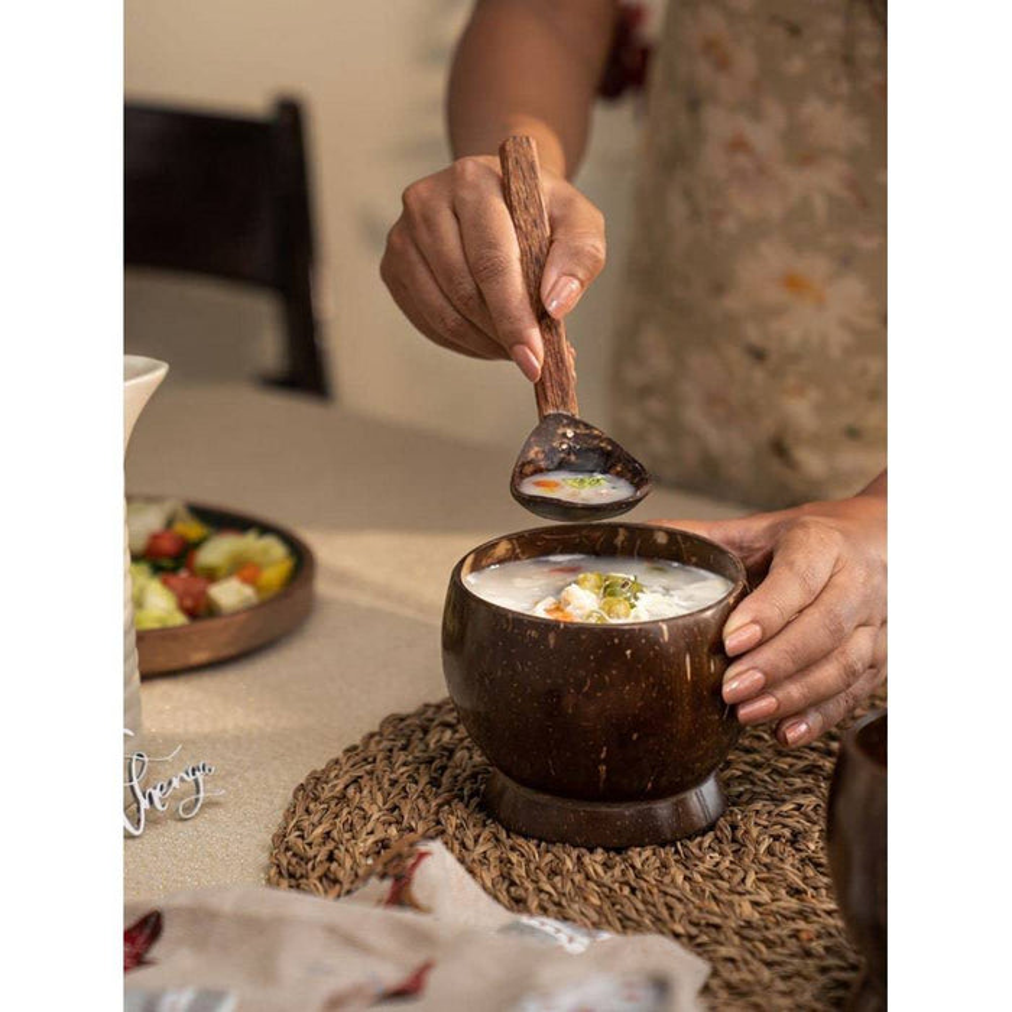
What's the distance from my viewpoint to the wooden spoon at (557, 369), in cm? 103.0 centimeters
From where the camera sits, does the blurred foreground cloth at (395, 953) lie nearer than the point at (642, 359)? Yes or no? Yes
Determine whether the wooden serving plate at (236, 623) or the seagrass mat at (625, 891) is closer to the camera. The seagrass mat
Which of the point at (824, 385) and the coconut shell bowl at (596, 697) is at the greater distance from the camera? The point at (824, 385)
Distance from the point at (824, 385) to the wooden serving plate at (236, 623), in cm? 50.6 centimeters
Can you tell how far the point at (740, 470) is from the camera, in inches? 61.9 inches
